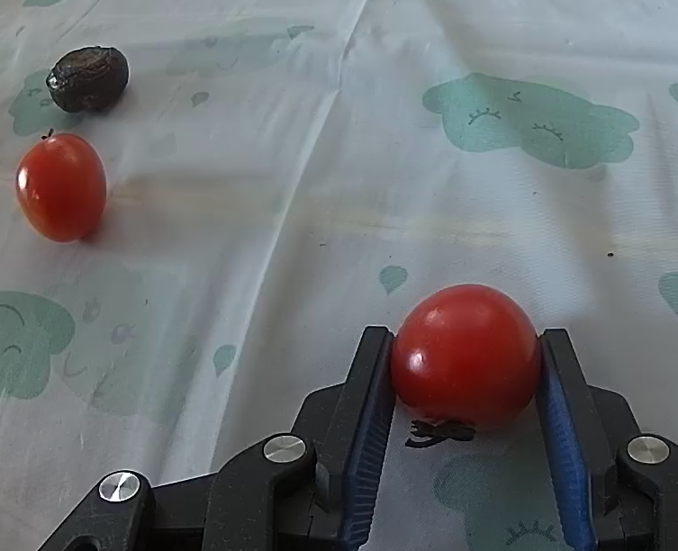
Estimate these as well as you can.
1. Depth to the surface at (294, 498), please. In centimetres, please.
8 cm.
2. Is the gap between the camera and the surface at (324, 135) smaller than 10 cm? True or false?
False.
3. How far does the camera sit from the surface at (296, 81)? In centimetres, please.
20 cm.
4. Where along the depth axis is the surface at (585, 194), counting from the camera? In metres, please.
0.15 m.
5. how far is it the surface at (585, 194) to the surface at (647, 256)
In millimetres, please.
27 mm.
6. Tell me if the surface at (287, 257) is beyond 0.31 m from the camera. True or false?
False.
